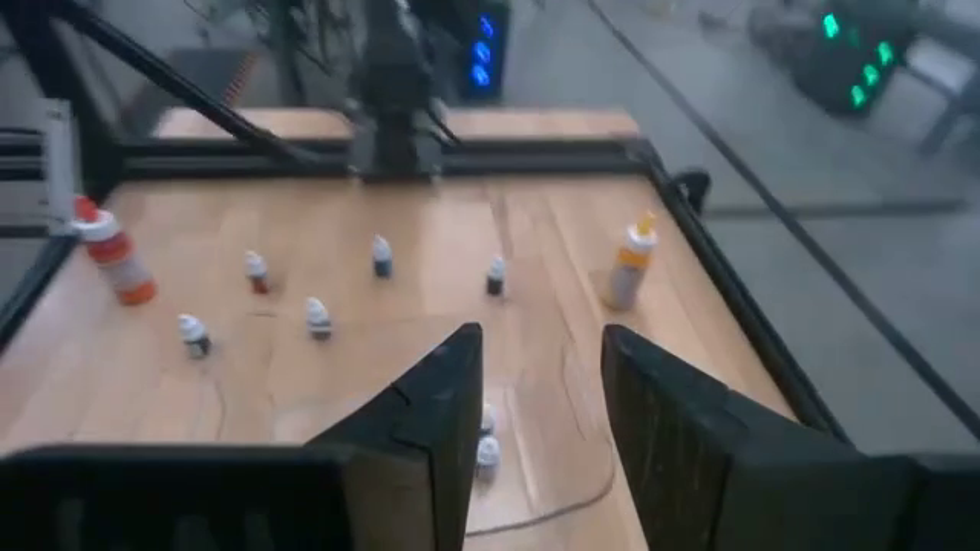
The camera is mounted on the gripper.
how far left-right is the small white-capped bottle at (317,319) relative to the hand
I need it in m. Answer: left: 0.173
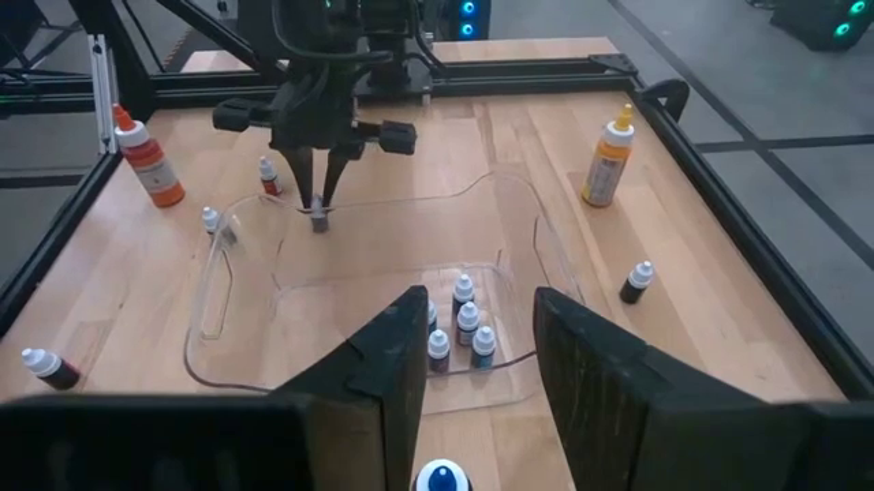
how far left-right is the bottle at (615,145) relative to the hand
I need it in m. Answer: right: 0.170
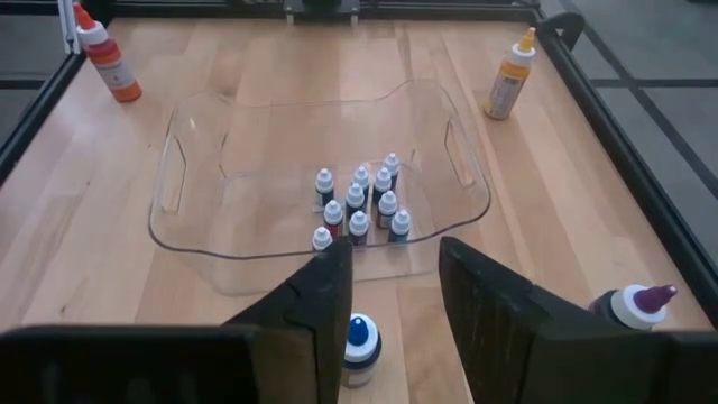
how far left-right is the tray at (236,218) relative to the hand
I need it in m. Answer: left: 0.141
